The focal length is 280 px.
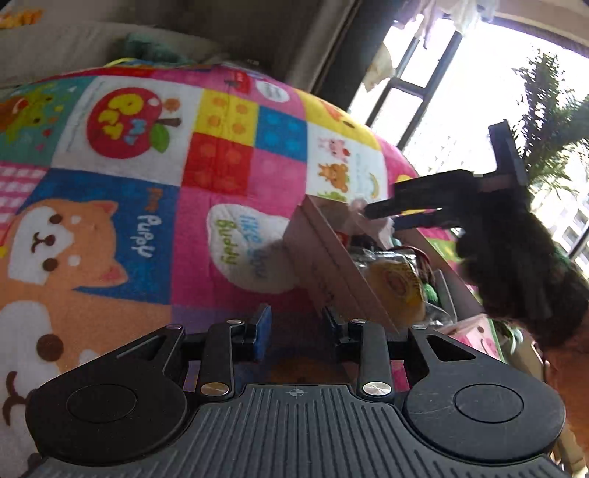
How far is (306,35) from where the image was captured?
681 millimetres

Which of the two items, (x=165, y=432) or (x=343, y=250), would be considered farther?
(x=343, y=250)

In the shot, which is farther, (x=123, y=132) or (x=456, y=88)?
(x=456, y=88)

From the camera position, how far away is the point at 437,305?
10.58 inches

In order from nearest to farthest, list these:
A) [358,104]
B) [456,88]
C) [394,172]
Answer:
1. [394,172]
2. [456,88]
3. [358,104]

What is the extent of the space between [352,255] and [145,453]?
23.9 centimetres

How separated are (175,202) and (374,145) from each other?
0.45 metres

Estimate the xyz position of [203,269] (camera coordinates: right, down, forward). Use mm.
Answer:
(-86, 25, 247)

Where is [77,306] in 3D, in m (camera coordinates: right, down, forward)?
(-0.163, 0.048, 0.155)

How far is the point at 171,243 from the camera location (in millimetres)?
253

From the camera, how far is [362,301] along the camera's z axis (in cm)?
21.4

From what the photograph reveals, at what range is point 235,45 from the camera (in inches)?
35.09

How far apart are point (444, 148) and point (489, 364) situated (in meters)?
2.74

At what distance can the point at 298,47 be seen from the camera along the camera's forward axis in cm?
71.1

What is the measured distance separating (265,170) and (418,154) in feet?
8.45

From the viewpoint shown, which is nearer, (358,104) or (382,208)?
(382,208)

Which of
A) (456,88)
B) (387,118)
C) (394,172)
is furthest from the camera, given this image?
(387,118)

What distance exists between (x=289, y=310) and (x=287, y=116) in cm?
35.7

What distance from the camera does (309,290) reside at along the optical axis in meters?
0.28

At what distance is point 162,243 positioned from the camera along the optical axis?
9.77 inches

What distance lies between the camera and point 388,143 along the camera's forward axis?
24.75 inches

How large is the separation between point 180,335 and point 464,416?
9.0 centimetres

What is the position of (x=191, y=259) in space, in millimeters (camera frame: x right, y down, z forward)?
(-99, 16, 250)
